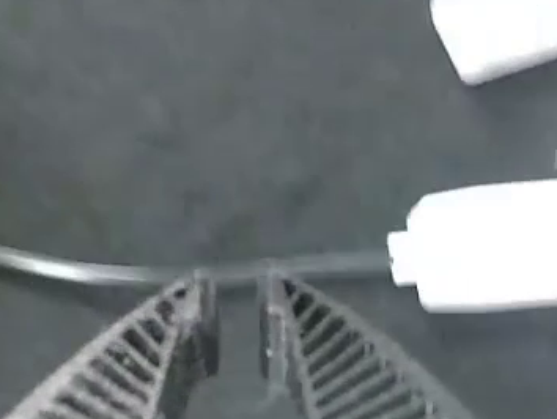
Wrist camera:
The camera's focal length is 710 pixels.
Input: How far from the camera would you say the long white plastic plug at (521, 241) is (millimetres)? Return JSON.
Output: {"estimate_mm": 186}
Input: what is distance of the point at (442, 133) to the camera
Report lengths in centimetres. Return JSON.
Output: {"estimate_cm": 21.9}
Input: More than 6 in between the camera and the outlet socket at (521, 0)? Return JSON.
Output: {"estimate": true}
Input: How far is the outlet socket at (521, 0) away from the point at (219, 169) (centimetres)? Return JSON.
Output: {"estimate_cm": 10.4}
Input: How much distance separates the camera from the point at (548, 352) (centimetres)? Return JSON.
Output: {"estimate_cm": 20.0}
